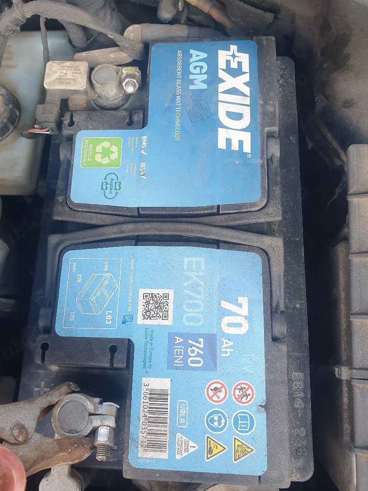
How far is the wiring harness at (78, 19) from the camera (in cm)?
33.6
